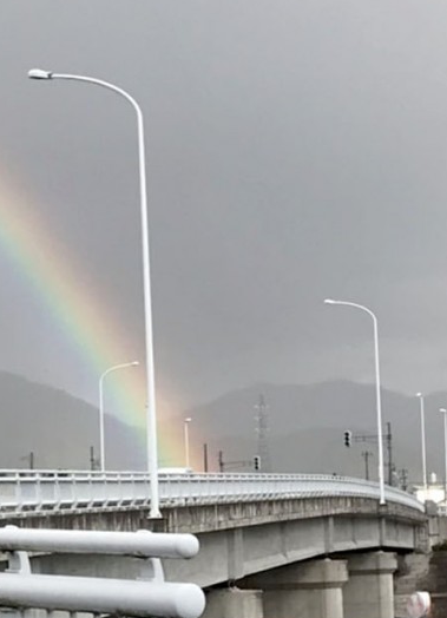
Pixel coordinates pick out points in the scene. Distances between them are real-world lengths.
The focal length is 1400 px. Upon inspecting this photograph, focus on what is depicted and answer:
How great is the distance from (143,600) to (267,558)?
48965 mm

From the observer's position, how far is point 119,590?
18.2 feet

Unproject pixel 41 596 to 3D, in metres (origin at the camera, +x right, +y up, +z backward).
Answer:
(-0.76, -1.21, -5.83)

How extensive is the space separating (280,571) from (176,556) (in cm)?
6001

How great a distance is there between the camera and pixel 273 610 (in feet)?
209

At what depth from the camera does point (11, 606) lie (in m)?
6.09

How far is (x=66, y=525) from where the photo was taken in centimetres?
3360

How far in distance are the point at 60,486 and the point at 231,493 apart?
42.7 ft

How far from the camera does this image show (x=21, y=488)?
35.5 meters

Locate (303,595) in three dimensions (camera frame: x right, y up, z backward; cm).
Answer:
(366, -1311, -6327)

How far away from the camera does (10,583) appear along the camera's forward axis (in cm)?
601

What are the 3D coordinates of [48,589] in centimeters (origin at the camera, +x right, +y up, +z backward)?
(-73, -117, -581)

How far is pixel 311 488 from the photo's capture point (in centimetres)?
6416

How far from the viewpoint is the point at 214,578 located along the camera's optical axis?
147ft

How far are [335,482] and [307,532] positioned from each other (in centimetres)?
966

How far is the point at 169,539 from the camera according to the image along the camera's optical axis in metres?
5.65
